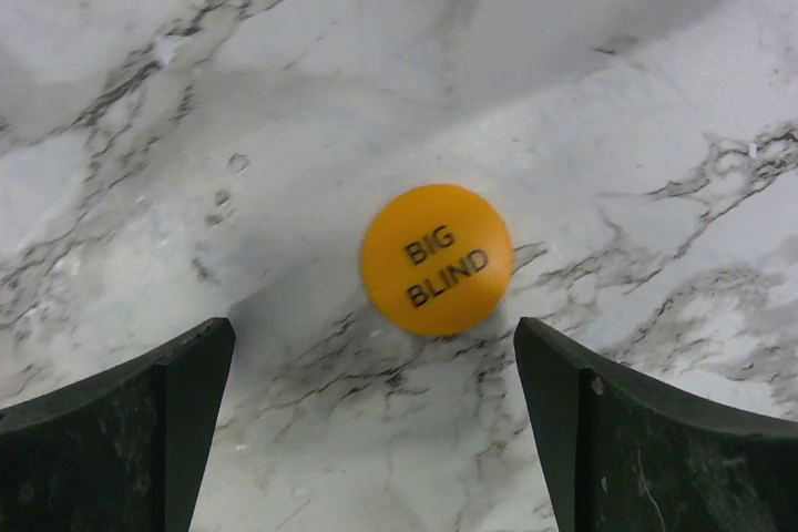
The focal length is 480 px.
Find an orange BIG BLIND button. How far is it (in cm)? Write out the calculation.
Location: (437, 255)
Edge pixels: (361, 260), (512, 260)
Span in pixels = 512 - 361 = 151 px
Actual span: about 4.9 cm
Depth = focal length * actual span / span in pixels = 480 * 4.9 / 151 = 15.6 cm
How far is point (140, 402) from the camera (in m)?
0.094
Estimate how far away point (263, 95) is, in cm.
14.3
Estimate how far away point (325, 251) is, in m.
0.153
